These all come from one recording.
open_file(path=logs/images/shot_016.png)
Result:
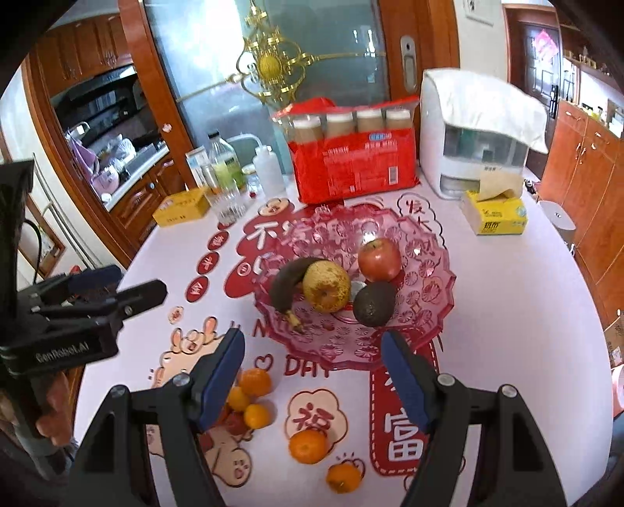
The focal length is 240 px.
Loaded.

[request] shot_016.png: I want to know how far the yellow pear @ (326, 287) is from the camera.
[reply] 30.9 centimetres
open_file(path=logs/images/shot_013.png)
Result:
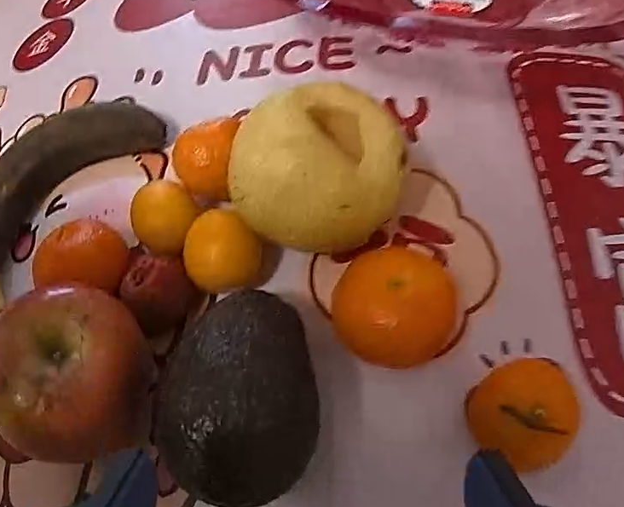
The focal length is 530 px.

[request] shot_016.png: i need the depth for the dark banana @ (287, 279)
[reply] 32.8 centimetres
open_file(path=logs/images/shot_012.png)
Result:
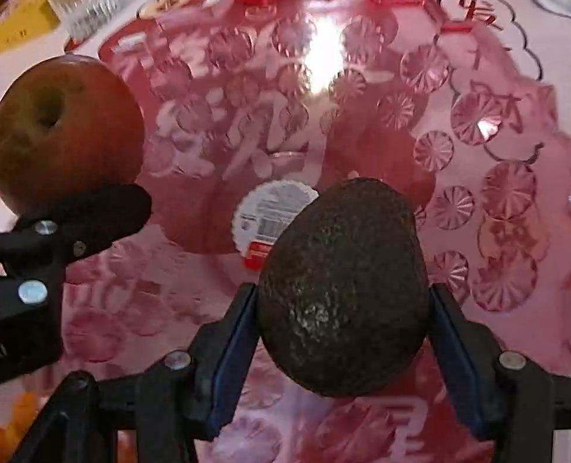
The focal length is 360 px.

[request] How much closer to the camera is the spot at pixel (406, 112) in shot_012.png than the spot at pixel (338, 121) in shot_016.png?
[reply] 22.4 centimetres
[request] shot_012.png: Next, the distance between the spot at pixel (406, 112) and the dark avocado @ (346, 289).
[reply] 13.5 centimetres
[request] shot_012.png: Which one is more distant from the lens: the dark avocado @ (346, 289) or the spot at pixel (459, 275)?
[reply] the spot at pixel (459, 275)
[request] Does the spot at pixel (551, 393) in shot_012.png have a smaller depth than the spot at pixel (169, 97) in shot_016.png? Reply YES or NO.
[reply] YES
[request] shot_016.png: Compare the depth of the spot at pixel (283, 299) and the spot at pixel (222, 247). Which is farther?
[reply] the spot at pixel (222, 247)
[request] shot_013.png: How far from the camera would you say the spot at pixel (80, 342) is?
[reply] 15.9 centimetres
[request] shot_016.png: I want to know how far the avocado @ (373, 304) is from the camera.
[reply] 29.2 centimetres
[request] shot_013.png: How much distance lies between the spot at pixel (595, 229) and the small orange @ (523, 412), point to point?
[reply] 11.0 centimetres
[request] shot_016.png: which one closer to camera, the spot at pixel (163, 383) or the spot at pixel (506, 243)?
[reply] the spot at pixel (163, 383)
